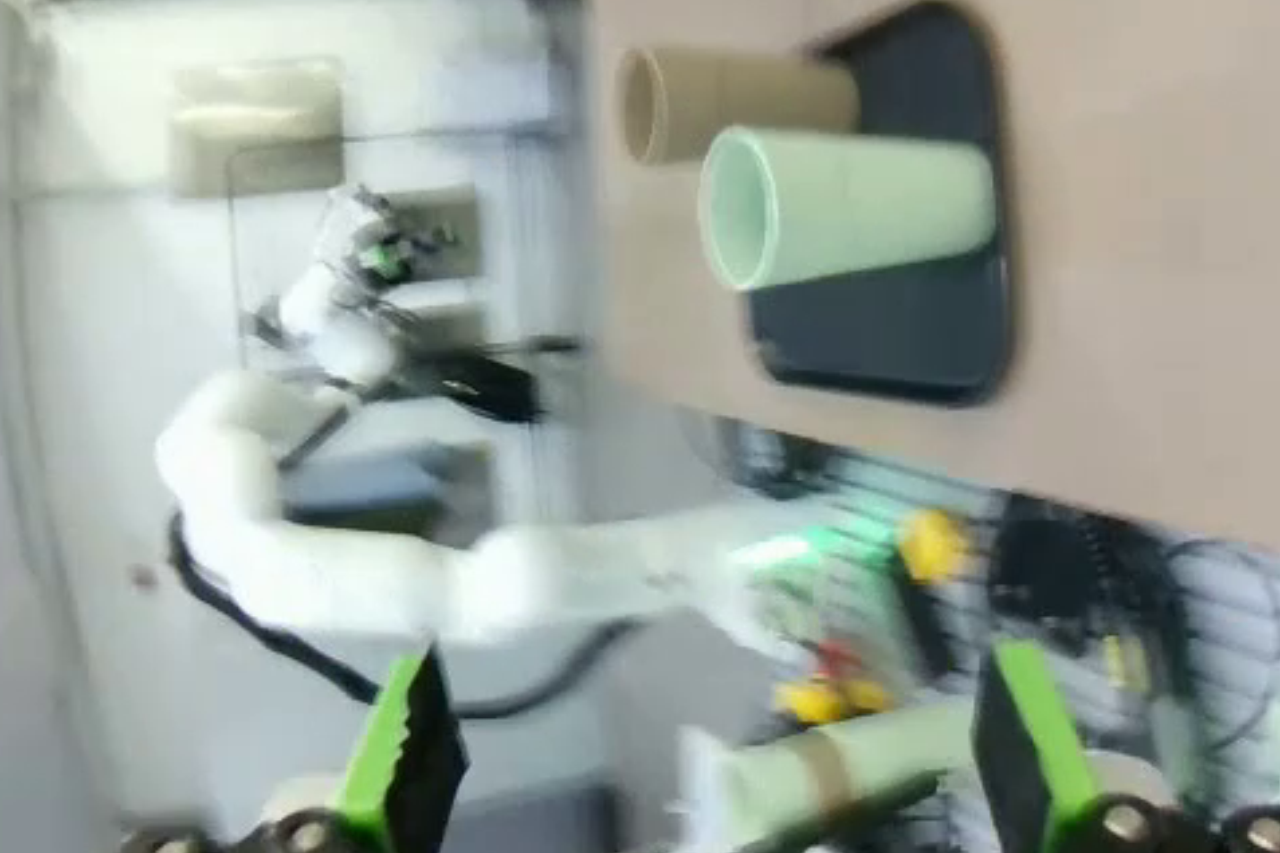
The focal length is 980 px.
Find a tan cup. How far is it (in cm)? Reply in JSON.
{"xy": [680, 95], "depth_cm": 60.8}
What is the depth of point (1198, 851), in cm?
9.1
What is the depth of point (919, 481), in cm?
91.7
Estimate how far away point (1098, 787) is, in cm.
9.9
